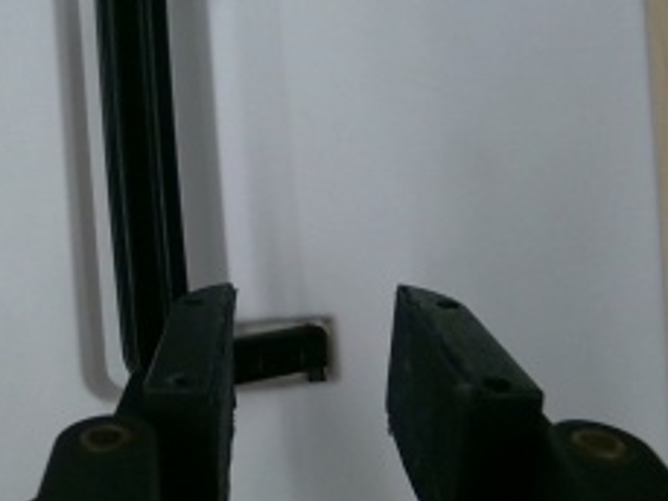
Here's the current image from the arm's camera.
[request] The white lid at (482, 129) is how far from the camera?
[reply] 15.9 cm.
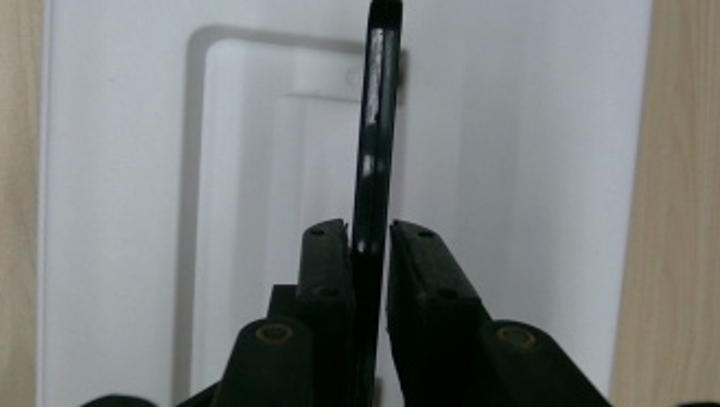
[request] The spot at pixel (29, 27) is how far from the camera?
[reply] 23.1 cm.
